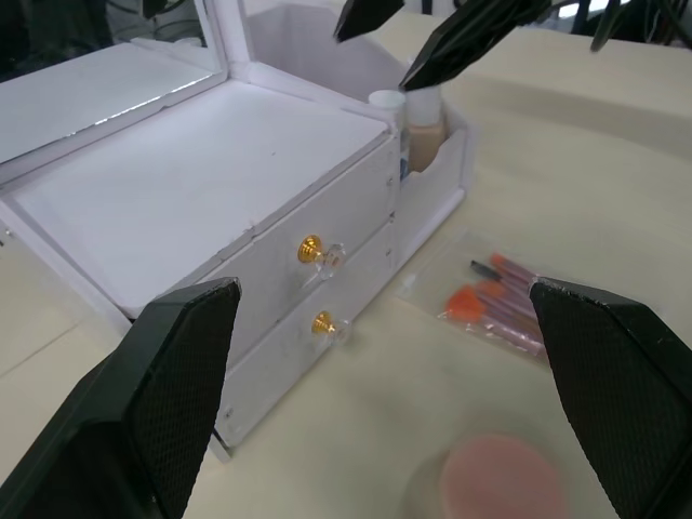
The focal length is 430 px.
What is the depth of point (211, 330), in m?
0.082
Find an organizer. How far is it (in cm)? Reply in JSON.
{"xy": [261, 183], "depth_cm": 19.1}
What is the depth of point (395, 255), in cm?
29.0
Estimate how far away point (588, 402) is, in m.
0.078
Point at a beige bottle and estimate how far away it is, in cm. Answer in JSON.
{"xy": [426, 123], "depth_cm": 30.4}
